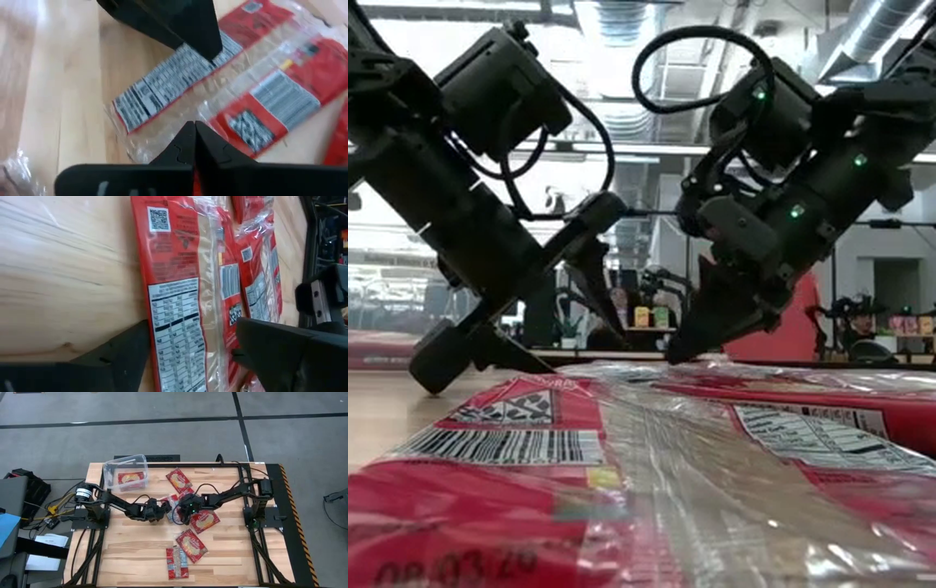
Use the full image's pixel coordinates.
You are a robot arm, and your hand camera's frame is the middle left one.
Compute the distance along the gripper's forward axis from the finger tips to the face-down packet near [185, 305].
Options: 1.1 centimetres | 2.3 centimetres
1.1 centimetres
